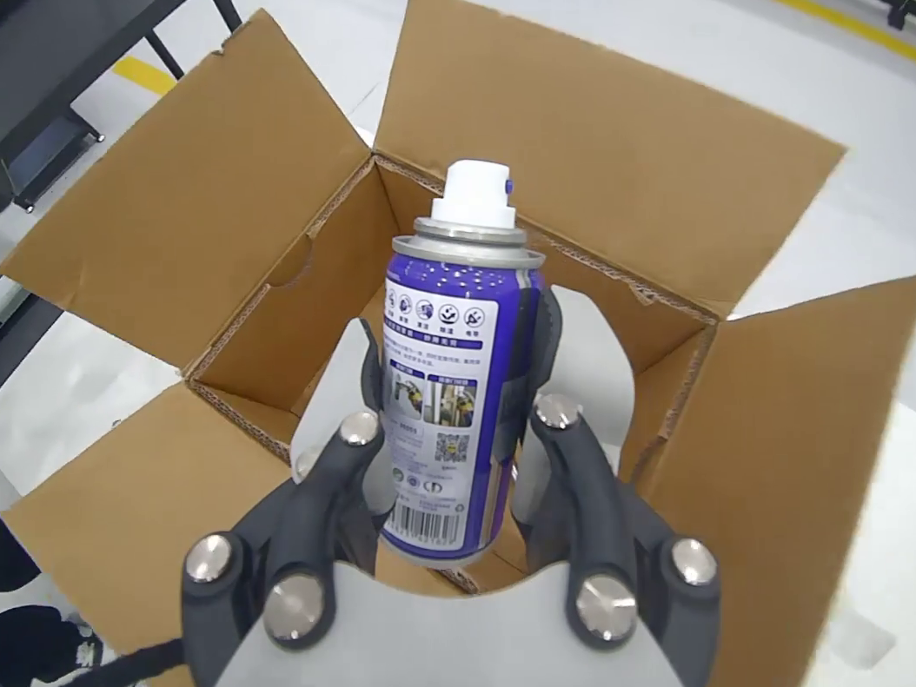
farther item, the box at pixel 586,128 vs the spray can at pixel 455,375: the box
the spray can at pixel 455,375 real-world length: 4 inches
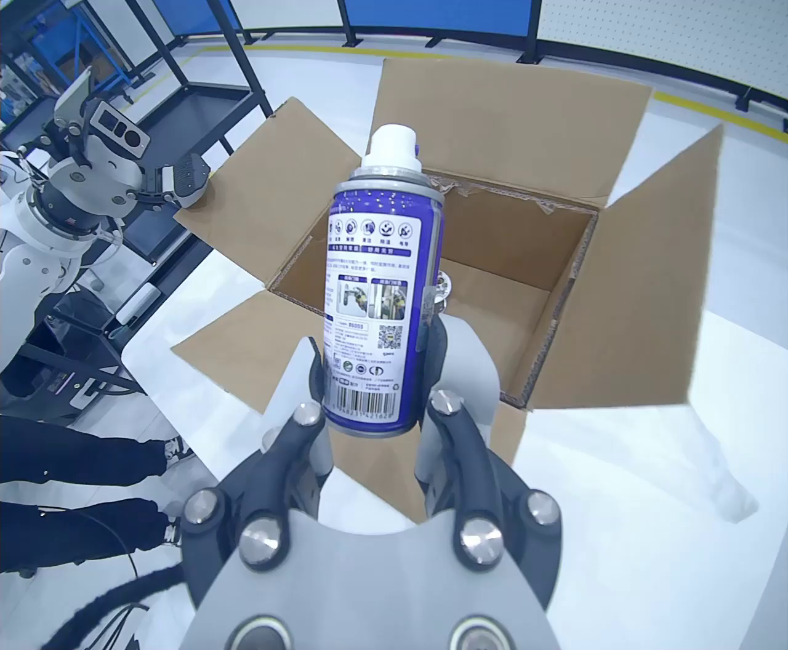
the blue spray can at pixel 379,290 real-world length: 4 inches
